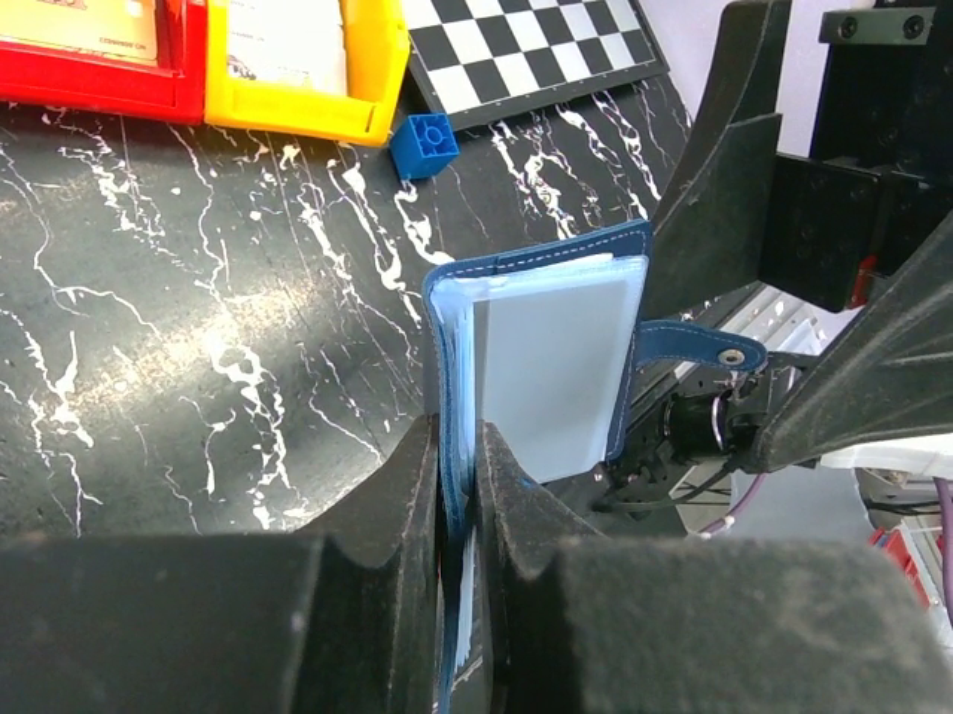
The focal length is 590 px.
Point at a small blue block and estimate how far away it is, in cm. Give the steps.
Pixel: (422, 145)
Opposite edges: (392, 154), (454, 136)
Size in the image = √((454 - 392)² + (154 - 136)²) = 65 px
Actual size ≈ 4.8 cm
Depth = focal length × actual size / size in the image = 590 × 4.8 / 65 = 43.6 cm
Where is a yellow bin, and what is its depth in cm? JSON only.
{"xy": [359, 118], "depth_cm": 39.2}
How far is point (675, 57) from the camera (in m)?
0.646
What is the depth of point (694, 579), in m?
0.032
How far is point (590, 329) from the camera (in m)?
0.186
